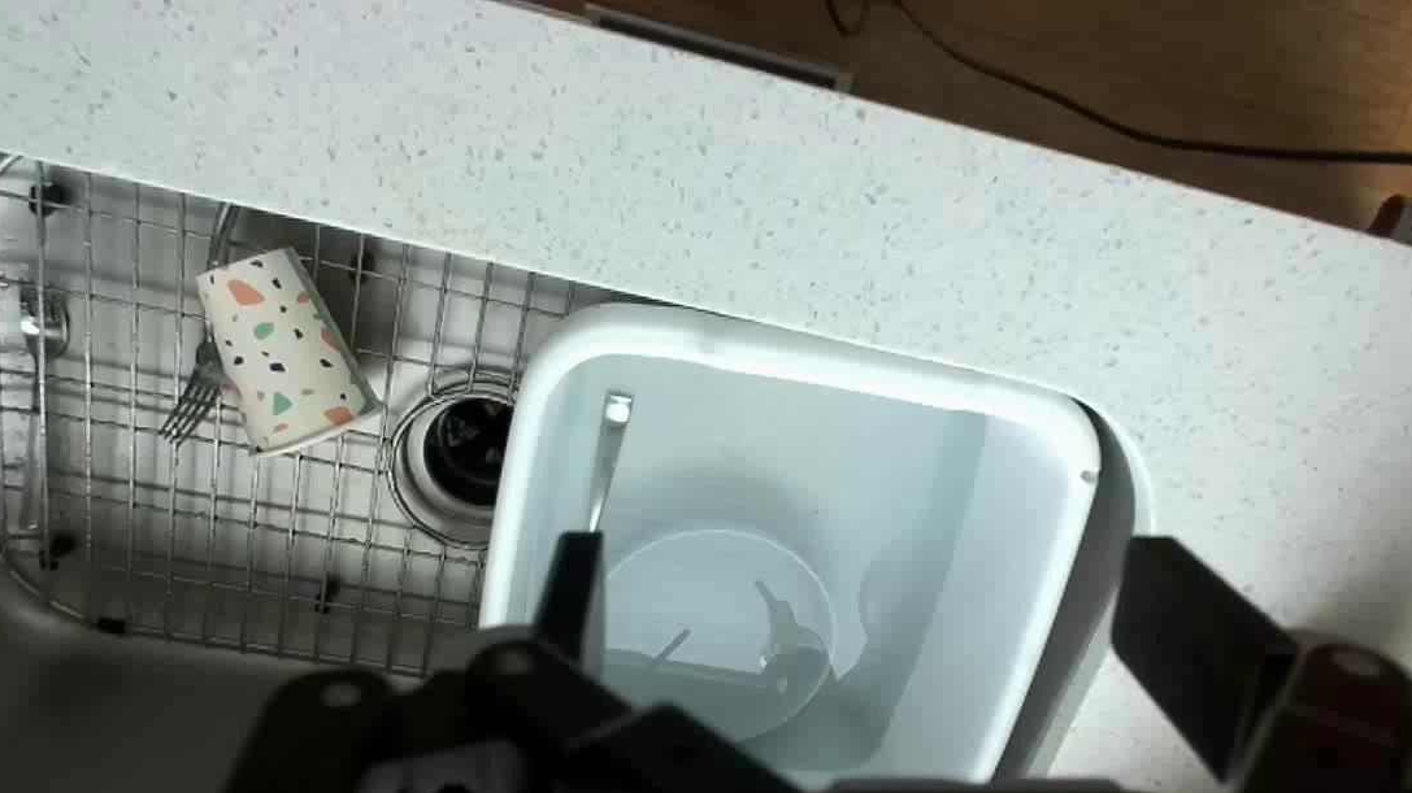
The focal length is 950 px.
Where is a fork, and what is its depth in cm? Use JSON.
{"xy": [194, 396], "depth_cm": 64.9}
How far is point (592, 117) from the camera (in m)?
0.382
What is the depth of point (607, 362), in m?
0.597
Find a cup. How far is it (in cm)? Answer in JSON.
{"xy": [286, 352], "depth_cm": 56.1}
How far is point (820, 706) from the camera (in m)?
0.680
